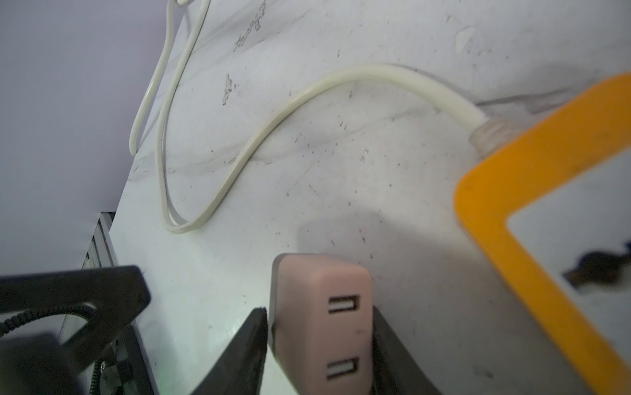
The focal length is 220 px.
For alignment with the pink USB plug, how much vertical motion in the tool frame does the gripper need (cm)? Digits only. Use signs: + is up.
3
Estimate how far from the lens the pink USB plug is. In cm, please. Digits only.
7
